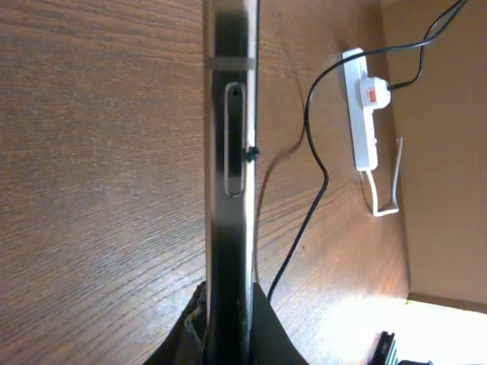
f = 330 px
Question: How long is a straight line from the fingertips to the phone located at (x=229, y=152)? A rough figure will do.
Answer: 52mm.

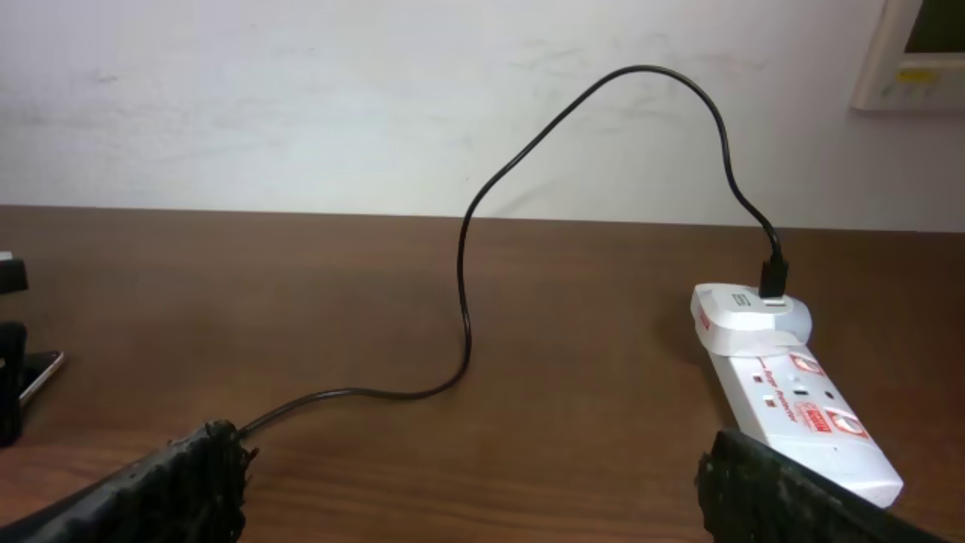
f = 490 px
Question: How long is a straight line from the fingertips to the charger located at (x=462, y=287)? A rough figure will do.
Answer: 386mm.

